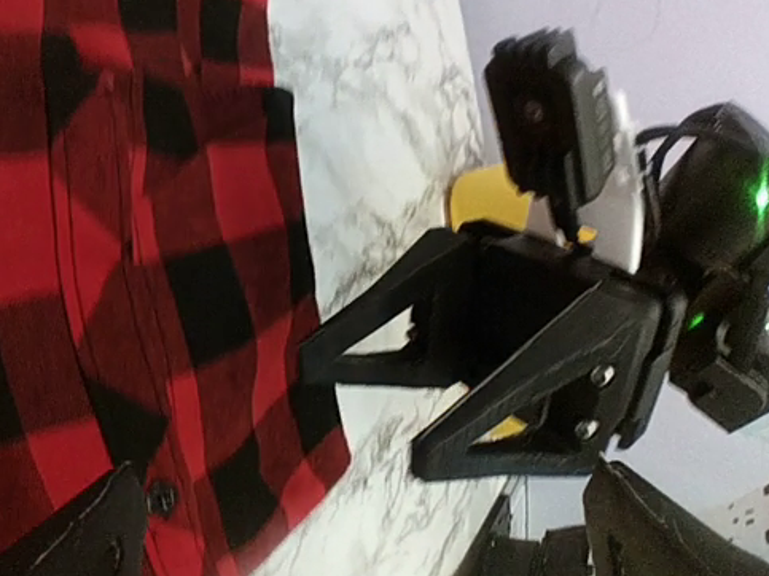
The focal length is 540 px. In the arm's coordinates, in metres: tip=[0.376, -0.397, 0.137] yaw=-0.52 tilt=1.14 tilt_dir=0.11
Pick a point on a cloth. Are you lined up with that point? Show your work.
Cloth: pixel (80, 279)
Going straight down, the gripper lands at: (101, 431)
Offset right in the image: about -0.005 m
Offset up in the image: about 0.045 m
Image right, in the arm's axes = (cos(yaw), sin(yaw)) = (cos(-0.52), sin(-0.52)) = (0.868, -0.497)
Image up, in the arm's axes = (-sin(yaw), cos(yaw)) = (0.497, 0.868)
Move = offset right * image right + offset up * image up = -0.005 * (0.868, -0.497) + 0.045 * (0.497, 0.868) = (0.018, 0.042) m
New position = tip + move = (0.376, -0.397) + (0.018, 0.042) = (0.394, -0.355) m
Length of the move = sqrt(0.018^2 + 0.042^2) = 0.046 m
Lined up (within 0.02 m)? 0.046 >= 0.02, so no
